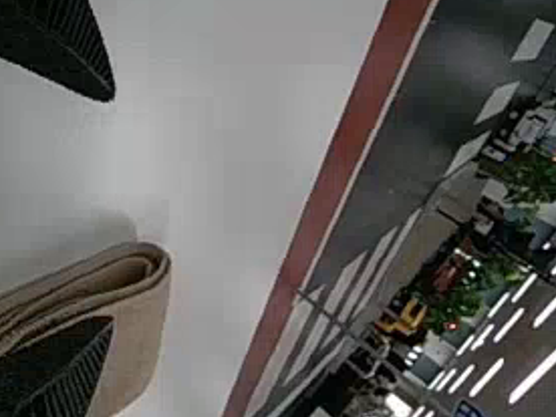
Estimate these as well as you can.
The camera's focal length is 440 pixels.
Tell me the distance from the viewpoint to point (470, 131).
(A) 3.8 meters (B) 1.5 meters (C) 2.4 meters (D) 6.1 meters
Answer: (D) 6.1 meters
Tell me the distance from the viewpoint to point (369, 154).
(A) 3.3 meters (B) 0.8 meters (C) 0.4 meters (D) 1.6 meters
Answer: (A) 3.3 meters
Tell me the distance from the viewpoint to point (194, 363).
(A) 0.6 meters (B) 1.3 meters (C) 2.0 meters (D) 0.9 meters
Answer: (A) 0.6 meters
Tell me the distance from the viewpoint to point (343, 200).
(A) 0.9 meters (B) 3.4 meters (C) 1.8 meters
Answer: (B) 3.4 meters
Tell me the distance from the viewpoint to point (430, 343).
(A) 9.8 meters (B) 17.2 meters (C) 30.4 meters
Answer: (A) 9.8 meters
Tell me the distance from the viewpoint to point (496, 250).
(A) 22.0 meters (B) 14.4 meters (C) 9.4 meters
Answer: (C) 9.4 meters
